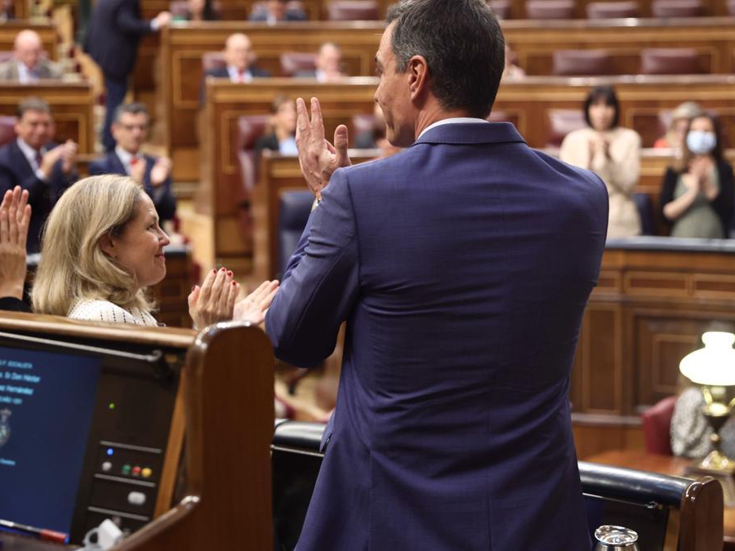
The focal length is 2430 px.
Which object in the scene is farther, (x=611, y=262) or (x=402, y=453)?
(x=611, y=262)

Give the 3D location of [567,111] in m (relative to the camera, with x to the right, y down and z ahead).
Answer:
(1.20, -0.99, 14.67)

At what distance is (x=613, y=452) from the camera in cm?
812

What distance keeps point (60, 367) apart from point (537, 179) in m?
0.64

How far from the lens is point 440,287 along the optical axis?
2.94 m

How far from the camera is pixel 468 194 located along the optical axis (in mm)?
2988

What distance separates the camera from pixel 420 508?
298cm

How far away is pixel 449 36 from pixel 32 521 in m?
0.79

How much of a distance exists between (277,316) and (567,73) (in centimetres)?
1427

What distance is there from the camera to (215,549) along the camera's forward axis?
9.12 feet

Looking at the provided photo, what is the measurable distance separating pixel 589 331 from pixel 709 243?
25.5 inches

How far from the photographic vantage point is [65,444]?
2.95 meters

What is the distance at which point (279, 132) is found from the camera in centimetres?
1392

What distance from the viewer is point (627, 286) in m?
10.1

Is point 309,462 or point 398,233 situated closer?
point 398,233

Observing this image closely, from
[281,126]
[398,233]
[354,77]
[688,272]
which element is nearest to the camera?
[398,233]

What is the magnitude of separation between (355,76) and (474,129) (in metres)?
14.8

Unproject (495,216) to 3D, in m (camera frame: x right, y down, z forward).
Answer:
(0.16, -0.07, 2.98)

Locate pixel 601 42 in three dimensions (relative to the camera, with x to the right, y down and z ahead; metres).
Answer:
(1.70, -1.70, 17.68)

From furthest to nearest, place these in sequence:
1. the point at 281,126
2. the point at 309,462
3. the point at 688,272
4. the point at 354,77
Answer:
1. the point at 354,77
2. the point at 281,126
3. the point at 688,272
4. the point at 309,462

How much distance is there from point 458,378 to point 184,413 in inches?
14.7

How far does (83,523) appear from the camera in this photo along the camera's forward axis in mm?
2846

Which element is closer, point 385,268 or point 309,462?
point 385,268
